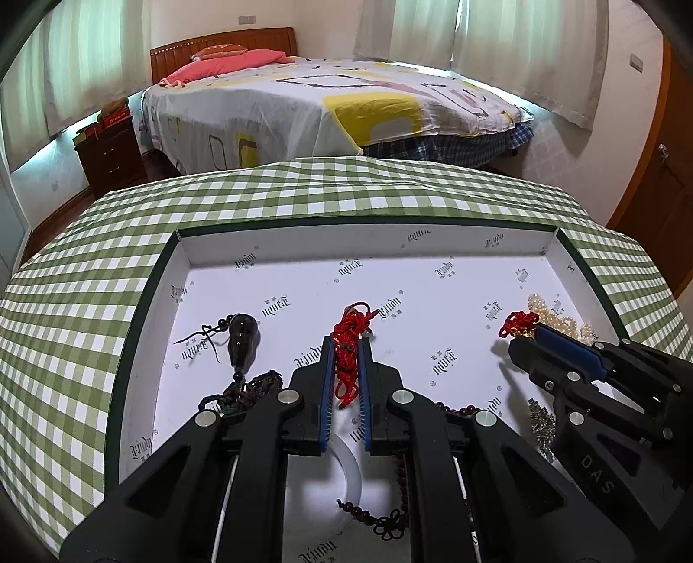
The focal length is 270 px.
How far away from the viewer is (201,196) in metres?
0.250

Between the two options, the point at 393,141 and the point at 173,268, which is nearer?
the point at 173,268

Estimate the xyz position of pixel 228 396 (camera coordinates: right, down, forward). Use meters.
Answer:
(-0.058, 0.057, 0.113)

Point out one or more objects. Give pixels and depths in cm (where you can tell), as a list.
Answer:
- white-lined tray (368, 222): 17.9 cm
- dark gourd pendant (244, 342): 13.6 cm
- pearls (551, 319)
- white bangle (353, 477)

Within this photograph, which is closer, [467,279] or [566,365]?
[566,365]

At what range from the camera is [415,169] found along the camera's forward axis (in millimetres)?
354

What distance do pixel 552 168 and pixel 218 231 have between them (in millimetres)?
1723

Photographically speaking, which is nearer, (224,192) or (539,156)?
(224,192)

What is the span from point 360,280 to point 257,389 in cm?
9.9

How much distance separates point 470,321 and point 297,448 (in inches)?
5.60

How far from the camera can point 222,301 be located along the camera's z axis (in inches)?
6.47

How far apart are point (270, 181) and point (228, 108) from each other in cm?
36.1

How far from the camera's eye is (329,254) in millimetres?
192

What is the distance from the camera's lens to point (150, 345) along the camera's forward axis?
121 mm

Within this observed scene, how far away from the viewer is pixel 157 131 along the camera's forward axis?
102.5cm

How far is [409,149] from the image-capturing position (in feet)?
1.489

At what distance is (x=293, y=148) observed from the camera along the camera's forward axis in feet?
1.222

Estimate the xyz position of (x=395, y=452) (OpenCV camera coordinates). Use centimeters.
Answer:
(1.3, 4.8, 6.2)
